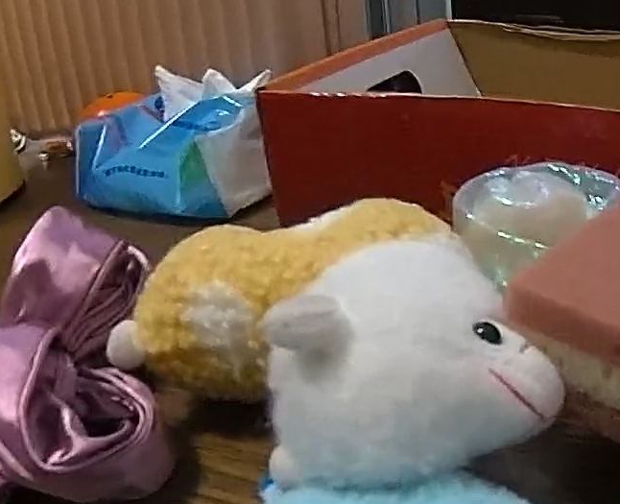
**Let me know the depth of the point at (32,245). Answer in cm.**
23.3

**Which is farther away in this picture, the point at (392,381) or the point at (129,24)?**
point at (129,24)

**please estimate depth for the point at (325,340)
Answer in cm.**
13.9

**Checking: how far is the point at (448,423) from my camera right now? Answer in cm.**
13.5

